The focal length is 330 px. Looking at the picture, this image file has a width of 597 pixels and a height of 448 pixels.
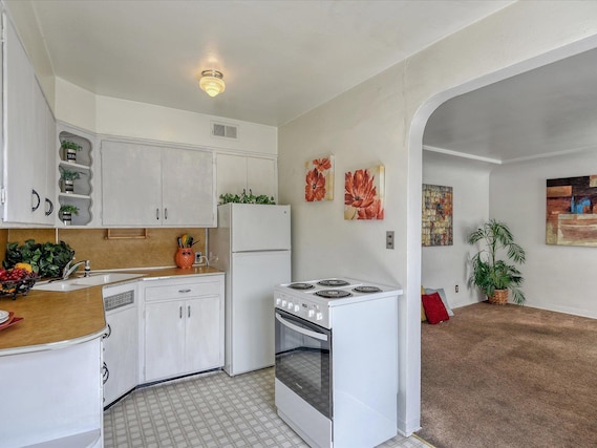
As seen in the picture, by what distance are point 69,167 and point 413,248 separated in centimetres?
292

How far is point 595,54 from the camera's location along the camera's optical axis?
2238 mm

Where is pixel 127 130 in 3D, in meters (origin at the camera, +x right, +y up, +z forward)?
(-1.64, 0.89, 3.14)

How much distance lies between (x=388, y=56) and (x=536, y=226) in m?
4.86

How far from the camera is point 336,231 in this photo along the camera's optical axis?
3.01 meters

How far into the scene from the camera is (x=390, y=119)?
2.46m

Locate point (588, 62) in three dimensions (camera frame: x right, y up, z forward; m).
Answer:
(2.02, 1.13, 2.34)

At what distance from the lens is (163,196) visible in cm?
331

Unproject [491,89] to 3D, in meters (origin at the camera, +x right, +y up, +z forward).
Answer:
(1.64, 1.14, 2.83)

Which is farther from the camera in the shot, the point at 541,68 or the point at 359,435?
the point at 541,68

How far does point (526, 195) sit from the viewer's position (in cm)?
578

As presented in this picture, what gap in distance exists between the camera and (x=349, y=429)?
202cm

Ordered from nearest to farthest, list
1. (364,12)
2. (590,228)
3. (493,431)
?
(364,12)
(493,431)
(590,228)

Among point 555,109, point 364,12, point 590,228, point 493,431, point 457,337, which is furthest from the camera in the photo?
point 590,228

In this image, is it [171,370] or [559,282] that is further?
[559,282]

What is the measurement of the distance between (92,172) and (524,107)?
4111mm

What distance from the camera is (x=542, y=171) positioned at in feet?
18.3

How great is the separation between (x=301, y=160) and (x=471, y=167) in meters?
3.83

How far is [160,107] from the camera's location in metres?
3.30

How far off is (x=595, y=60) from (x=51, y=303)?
3836 mm

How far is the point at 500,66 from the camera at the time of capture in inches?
71.3

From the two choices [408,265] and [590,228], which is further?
[590,228]

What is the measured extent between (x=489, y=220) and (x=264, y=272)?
497cm
